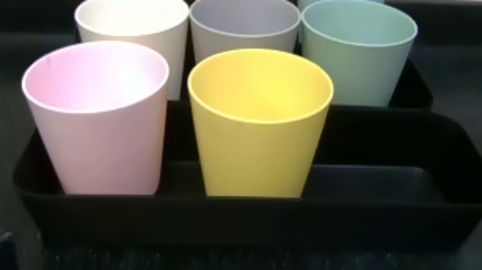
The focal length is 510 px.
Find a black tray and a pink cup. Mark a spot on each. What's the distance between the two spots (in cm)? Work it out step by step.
Black tray: at (402, 184), depth: about 32.8 cm
Pink cup: at (96, 120), depth: about 24.5 cm
Difference across the image: about 18.0 cm
Depth difference = 32.8 - 24.5 = 8.3 cm
Total distance = sqrt(difference across the image^2 + depth difference^2) = sqrt(18.0^2 + 8.3^2) = 19.8 cm
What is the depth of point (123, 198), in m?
0.257
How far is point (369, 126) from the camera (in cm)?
32.3
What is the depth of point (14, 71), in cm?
42.8
